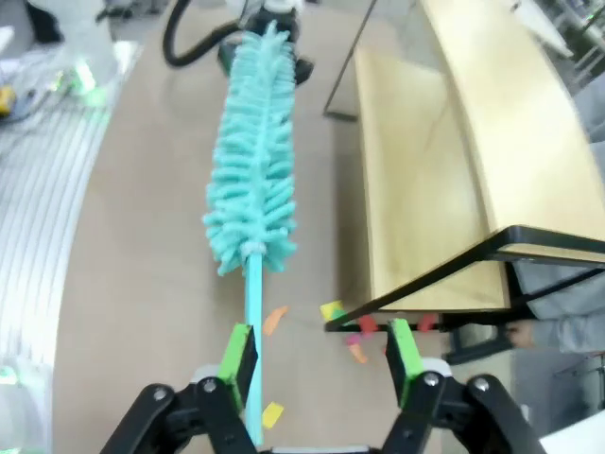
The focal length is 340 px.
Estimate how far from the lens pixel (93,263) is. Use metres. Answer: Roughly 0.466 m.
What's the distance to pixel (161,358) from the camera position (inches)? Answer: Roughly 16.9 in.
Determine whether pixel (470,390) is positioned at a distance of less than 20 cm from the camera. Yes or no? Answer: Yes.
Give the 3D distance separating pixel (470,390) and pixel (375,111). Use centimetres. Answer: Roughly 38.2 cm.
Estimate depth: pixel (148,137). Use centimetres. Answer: Roughly 54.9 cm.
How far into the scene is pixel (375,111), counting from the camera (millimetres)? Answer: Roughly 406 mm.
